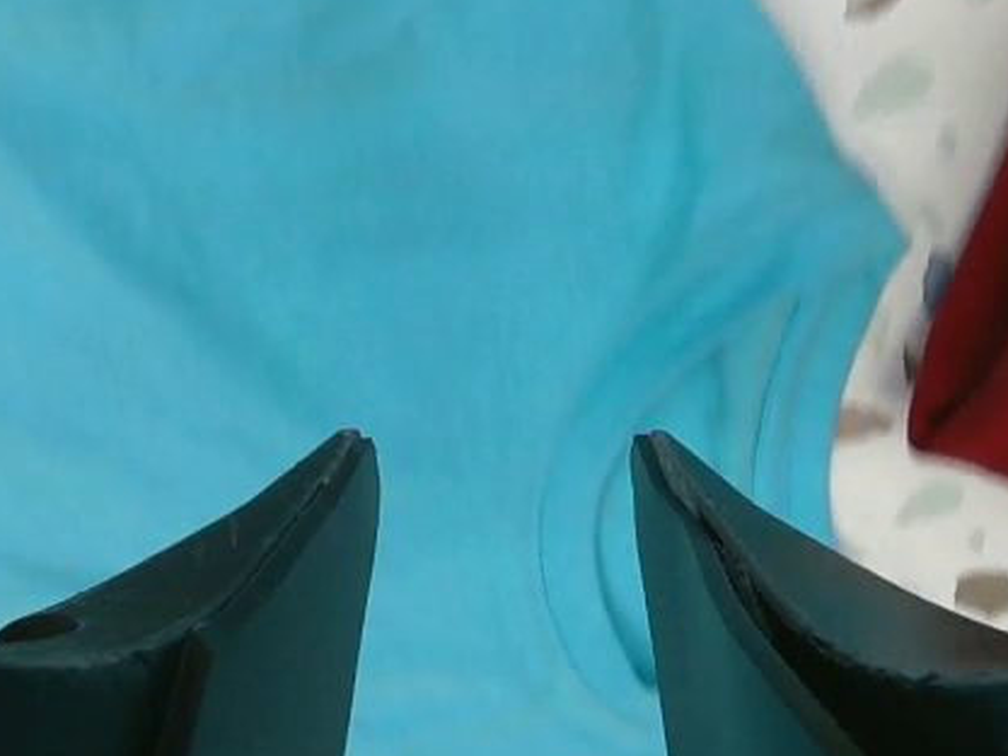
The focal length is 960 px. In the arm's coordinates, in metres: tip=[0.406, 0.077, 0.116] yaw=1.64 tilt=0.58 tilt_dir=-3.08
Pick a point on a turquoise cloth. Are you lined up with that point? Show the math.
Turquoise cloth: at (284, 92)
Where the gripper would land: (504, 286)
Gap right in the picture ≈ -0.054 m
Gap up in the picture ≈ 0.050 m
Picture right, in the arm's axes = (cos(yaw), sin(yaw)) = (cos(1.64), sin(1.64)) = (-0.069, 0.998)
Picture up, in the arm's axes = (-sin(yaw), cos(yaw)) = (-0.998, -0.069)
Move = gap right * picture right + gap up * picture up = -0.054 * (-0.069, 0.998) + 0.050 * (-0.998, -0.069) = (-0.046, -0.057) m
Goal = tip + move = (0.406, 0.077) + (-0.046, -0.057) = (0.360, 0.020) m
Distance to move = sqrt((-0.046)^2 + (-0.057)^2) = 0.073 m
Lined up (within 0.02 m)? 0.073 >= 0.02, so no
